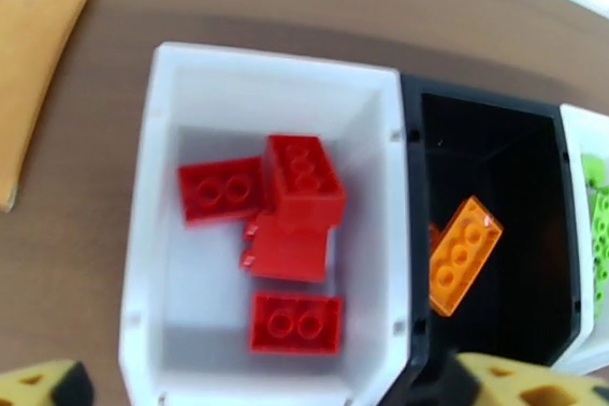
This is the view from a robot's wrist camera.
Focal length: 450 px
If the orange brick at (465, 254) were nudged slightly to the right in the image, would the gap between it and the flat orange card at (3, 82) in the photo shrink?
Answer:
no
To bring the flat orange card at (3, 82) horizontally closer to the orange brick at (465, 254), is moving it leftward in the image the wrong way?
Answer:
yes
